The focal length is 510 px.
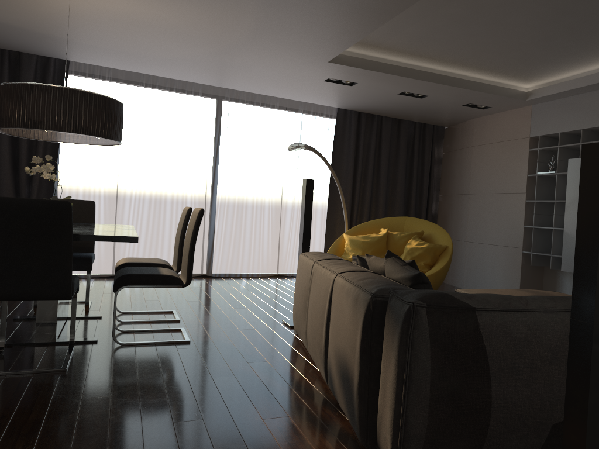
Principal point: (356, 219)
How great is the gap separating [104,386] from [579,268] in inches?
94.9

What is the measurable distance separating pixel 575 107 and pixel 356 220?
3474 mm

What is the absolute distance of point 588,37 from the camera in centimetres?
455

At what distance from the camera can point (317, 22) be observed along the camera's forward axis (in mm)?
4105

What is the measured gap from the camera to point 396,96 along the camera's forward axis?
21.2 feet

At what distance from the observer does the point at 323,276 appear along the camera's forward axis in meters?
3.10

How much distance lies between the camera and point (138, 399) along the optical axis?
8.41 feet

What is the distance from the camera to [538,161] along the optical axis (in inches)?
248

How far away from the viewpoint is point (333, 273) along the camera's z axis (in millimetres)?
2913

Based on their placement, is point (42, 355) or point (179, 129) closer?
point (42, 355)

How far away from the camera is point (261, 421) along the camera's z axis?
2395 millimetres

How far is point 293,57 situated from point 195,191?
8.90 ft

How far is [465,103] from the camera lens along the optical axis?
6569 mm

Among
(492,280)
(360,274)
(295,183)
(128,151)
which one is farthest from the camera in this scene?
(295,183)

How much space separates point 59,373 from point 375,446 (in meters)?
1.88

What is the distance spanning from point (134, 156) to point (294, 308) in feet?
12.2

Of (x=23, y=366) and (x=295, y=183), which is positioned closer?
(x=23, y=366)

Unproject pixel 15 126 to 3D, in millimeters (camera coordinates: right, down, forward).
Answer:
(-2244, -612, 3392)

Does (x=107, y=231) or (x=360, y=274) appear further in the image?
(x=107, y=231)

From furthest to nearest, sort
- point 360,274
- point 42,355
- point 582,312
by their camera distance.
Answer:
point 42,355 > point 360,274 > point 582,312

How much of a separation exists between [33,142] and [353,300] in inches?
206

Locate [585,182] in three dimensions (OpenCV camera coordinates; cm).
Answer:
(75, -12, 169)

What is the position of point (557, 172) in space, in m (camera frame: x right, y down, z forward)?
(2.35, -0.55, 6.01)
